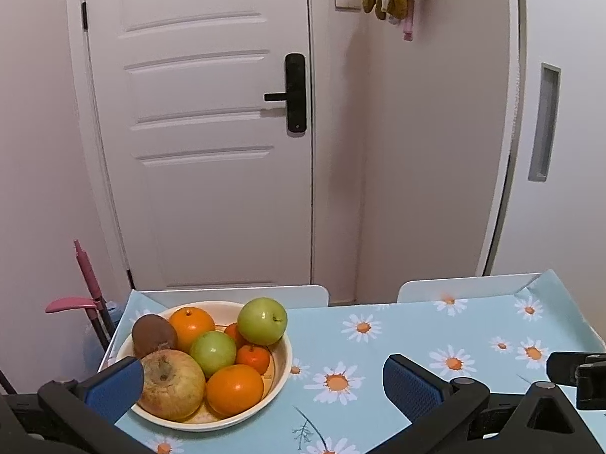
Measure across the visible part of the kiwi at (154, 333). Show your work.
Physical span ≈ 4.9 cm
Endpoints: (131, 339), (174, 328)
Apparent span = √((174 - 131)² + (339 - 328)²) = 44 px
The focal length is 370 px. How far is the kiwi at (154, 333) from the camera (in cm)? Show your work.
Depth = focal length × physical span / apparent span = 370 × 4.9 / 44 = 41.2 cm
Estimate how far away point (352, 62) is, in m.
1.07
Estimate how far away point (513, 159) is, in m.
0.48
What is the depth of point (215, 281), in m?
1.54
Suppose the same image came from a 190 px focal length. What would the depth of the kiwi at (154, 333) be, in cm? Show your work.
Depth = focal length × physical span / apparent span = 190 × 4.9 / 44 = 21.2 cm
